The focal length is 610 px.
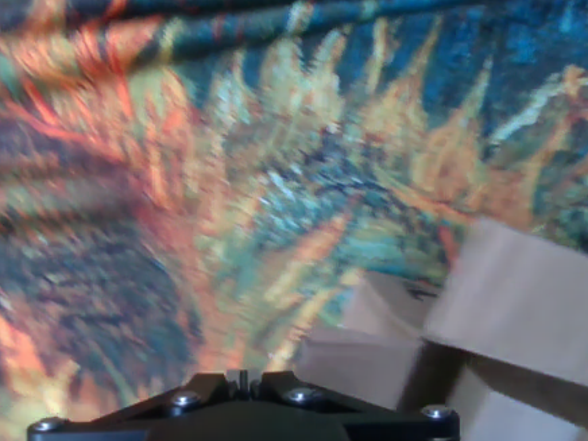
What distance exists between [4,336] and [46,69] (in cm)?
17.2

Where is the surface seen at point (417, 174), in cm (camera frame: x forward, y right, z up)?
(39.2, 7.8, 2.9)

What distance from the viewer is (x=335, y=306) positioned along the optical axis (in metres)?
0.400

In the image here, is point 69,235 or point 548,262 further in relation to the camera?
point 69,235

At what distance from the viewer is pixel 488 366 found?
1.326 feet

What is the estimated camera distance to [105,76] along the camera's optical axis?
0.358 metres

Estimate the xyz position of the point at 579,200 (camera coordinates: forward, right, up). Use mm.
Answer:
(404, 182, 13)

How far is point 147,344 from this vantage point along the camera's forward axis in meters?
0.393

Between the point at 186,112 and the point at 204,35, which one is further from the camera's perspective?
the point at 186,112

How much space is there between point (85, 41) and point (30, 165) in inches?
3.35

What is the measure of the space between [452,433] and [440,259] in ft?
0.944

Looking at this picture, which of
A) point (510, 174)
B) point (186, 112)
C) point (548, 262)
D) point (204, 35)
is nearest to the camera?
point (548, 262)

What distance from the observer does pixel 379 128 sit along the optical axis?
15.18 inches

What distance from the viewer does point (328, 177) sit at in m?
0.387

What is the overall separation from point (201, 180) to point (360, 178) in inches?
3.97

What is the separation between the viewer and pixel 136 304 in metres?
0.388

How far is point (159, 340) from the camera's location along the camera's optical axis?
1.291 feet

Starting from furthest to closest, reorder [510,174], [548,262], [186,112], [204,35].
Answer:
[510,174] → [186,112] → [204,35] → [548,262]

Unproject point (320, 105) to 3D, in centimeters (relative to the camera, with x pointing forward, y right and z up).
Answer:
(38.0, 1.6, 7.1)

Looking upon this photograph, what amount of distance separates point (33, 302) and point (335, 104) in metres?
0.230

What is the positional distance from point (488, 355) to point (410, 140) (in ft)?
0.548

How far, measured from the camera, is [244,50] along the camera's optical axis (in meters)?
0.369

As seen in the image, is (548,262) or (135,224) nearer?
(548,262)
